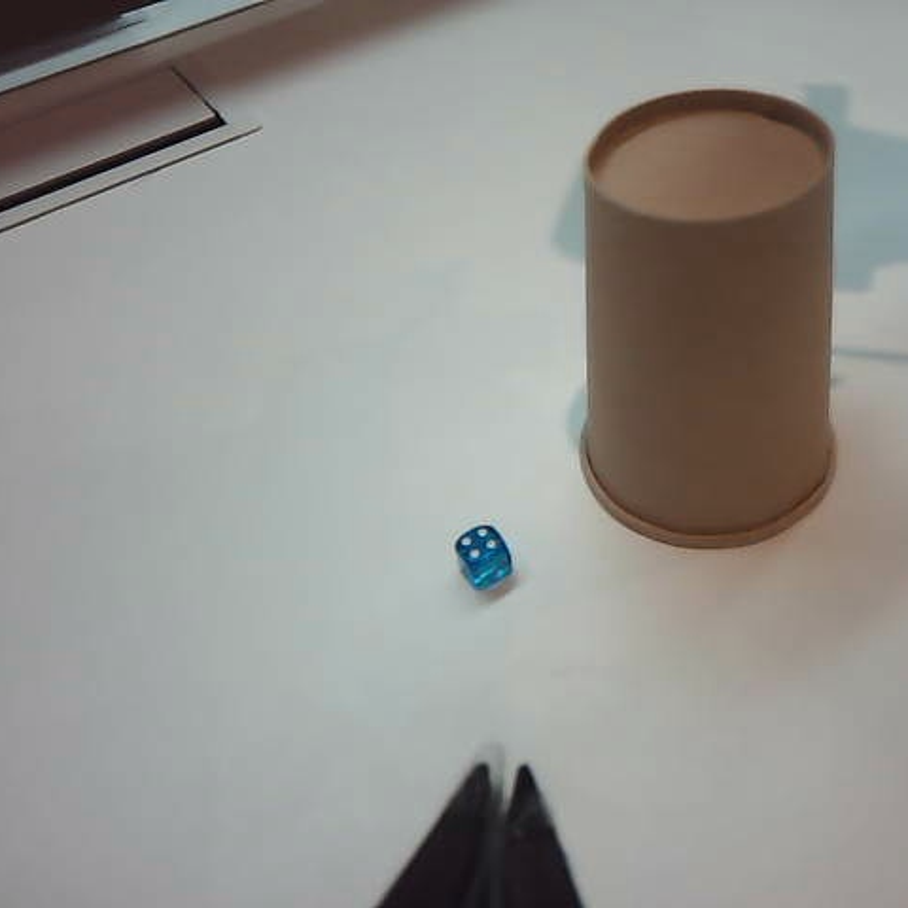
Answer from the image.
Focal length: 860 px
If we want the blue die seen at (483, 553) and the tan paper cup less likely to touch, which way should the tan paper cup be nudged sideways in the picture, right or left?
Right
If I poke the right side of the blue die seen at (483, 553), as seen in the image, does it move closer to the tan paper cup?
No
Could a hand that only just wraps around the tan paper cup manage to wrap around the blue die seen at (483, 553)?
Yes
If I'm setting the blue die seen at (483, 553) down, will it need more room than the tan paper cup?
No
